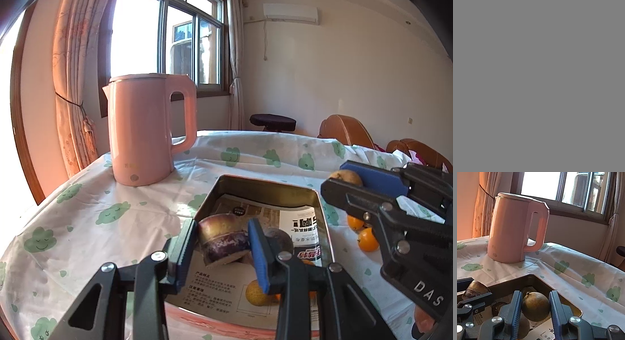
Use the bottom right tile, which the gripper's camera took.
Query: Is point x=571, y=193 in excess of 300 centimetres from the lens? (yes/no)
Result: No.
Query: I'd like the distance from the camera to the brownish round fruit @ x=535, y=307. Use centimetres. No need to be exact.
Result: 10 centimetres.
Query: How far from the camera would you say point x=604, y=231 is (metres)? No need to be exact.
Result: 2.09 metres.
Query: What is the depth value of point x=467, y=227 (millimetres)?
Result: 913 millimetres.
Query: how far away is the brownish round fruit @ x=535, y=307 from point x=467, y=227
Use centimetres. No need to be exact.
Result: 104 centimetres.
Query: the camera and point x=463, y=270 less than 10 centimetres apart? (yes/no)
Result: No.
